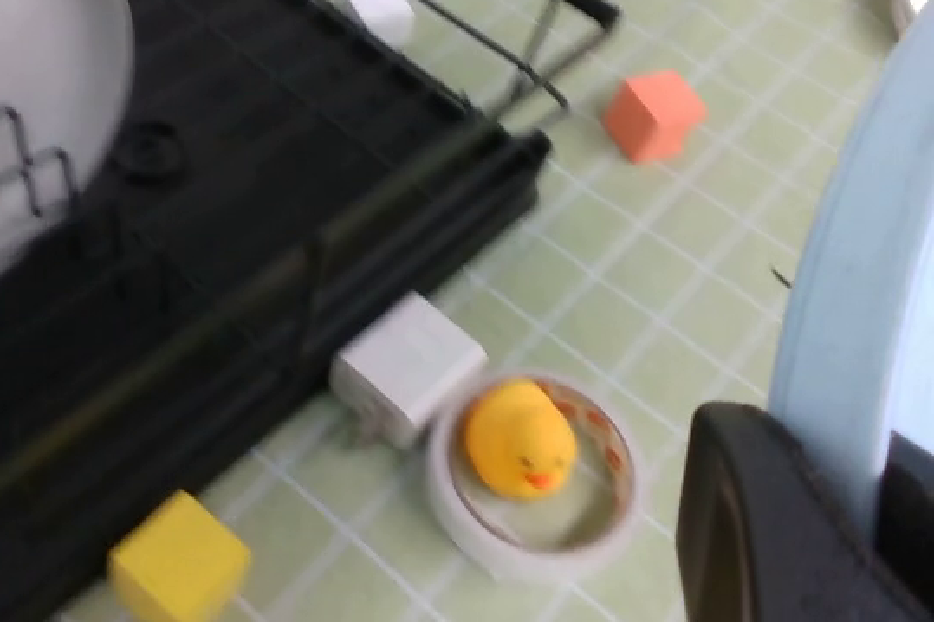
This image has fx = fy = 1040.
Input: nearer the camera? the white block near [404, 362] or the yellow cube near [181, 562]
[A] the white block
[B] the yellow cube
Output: B
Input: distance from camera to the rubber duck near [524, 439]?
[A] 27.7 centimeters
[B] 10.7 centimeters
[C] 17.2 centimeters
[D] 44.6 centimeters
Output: D
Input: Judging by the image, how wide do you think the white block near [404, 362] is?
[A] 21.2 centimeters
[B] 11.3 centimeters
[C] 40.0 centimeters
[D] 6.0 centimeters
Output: D
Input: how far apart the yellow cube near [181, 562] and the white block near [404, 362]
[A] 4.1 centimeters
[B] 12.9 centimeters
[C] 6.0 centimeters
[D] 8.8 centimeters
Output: B
